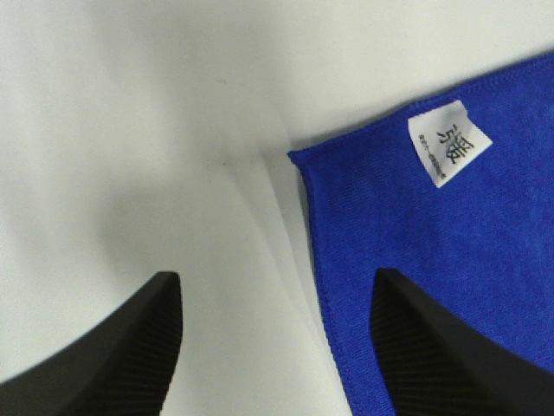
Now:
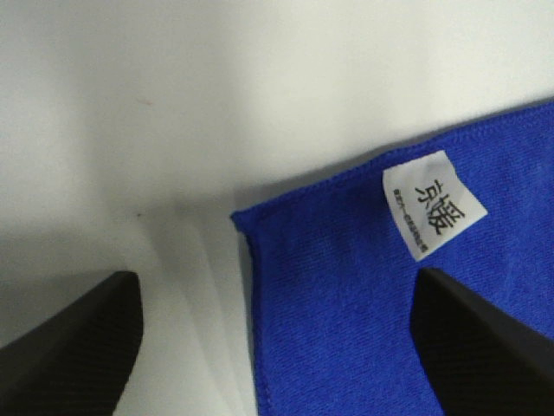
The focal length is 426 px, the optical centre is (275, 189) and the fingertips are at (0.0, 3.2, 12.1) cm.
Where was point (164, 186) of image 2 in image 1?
[240, 141]
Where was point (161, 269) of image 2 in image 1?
[242, 204]
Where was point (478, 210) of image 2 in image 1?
[484, 141]
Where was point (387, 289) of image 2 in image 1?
[421, 219]
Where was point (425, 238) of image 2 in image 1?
[444, 169]
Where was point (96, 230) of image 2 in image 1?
[194, 178]
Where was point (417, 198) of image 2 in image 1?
[439, 140]
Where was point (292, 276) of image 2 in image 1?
[340, 208]
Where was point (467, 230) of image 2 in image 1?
[479, 159]
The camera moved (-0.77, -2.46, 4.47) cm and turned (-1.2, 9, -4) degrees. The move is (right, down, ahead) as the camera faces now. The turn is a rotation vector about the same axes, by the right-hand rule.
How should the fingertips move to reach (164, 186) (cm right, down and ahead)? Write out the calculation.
In image 1: (240, 141)
Lens distortion: small
Corrected for the turn = (240, 141) rotated by (1.2, -9, 4) degrees = (175, 126)
Shift in y = 126 - 186 = -60 px
Pixels from centre = 126 - 189 = -63 px
Depth = (focal length * move down - pixels from centre * move ahead) / shift = (426 * (-2.46) - (-63) * 4.47) / (-60) = (-1047.96 - (-281.61)) / (-60) = -766.35 / (-60) = 12.8 cm
Right of the camera = (x - centre x) * depth / focal length = (164 - 275) * 12.8 / 426 = -3.3 cm
Down from the camera = (y - centre y) * depth / focal length = (186 - 189) * 12.8 / 426 = -0.1 cm
From the fingertips = (right, down, depth) - fingertips = (-3.3, -0.1, 12.8) - (0.0, 3.2, 12.1) = (-3.3, -3.3, 0.7) cm
Between the fingers? no
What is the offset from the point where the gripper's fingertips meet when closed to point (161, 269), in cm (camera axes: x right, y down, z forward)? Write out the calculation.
In image 1: (242, 204)
Lens distortion: small
Corrected for the turn = (242, 204) rotated by (1.2, -9, 4) degrees = (173, 191)
Shift in y = 191 - 269 = -78 px
Pixels from centre = 191 - 189 = 2 px
Depth = (focal length * move down - pixels from centre * move ahead) / shift = (426 * (-2.46) - 2 * 4.47) / (-78) = (-1047.96 - 8.94) / (-78) = -1056.9 / (-78) = 13.6 cm
Right of the camera = (x - centre x) * depth / focal length = (161 - 275) * 13.6 / 426 = -3.6 cm
Down from the camera = (y - centre y) * depth / focal length = (269 - 189) * 13.6 / 426 = 2.6 cm
From the fingertips = (right, down, depth) - fingertips = (-3.6, 2.6, 13.6) - (0.0, 3.2, 12.1) = (-3.6, -0.6, 1.5) cm
Between the fingers? no
